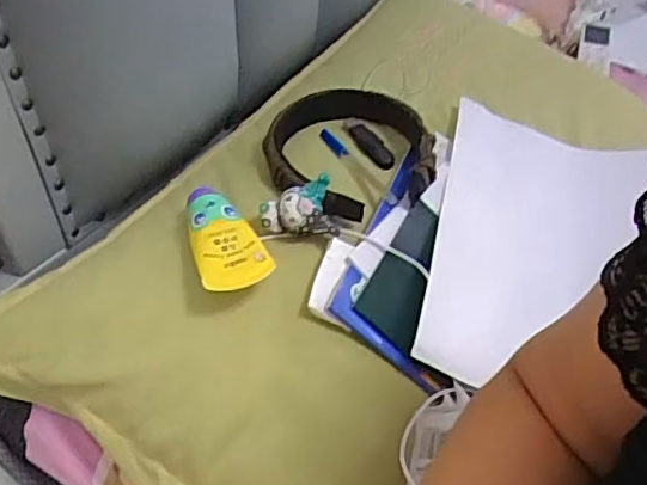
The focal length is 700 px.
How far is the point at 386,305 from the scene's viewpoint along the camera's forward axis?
1.803 ft

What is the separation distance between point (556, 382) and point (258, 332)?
22.8 centimetres

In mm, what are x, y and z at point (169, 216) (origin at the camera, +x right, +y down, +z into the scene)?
(-134, -22, 605)

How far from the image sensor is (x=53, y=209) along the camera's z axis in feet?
2.224

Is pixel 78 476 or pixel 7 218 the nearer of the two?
pixel 78 476

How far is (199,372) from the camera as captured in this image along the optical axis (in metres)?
0.500

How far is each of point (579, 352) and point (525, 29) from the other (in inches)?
29.35

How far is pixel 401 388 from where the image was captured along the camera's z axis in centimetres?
53.1

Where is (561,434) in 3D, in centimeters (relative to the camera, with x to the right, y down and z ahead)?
(12.3, 9.9, 36.0)

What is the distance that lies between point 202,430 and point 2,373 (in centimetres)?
16.7

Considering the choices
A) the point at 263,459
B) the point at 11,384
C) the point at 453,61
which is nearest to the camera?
the point at 263,459

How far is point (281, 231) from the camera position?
0.560 meters

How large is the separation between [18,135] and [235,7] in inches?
10.66

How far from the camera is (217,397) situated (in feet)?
1.620

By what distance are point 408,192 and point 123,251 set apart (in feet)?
0.793

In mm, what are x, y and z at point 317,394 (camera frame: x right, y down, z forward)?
(-4, 111, 510)

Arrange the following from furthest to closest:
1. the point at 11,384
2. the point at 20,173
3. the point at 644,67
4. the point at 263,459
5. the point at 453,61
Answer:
the point at 644,67 → the point at 453,61 → the point at 20,173 → the point at 11,384 → the point at 263,459

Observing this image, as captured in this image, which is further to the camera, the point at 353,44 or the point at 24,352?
the point at 353,44

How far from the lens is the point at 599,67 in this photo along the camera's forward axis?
983 millimetres

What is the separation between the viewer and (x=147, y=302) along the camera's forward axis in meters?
0.526

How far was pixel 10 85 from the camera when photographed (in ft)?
1.896

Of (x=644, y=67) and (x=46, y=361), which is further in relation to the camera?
(x=644, y=67)

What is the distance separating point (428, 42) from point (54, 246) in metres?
0.451
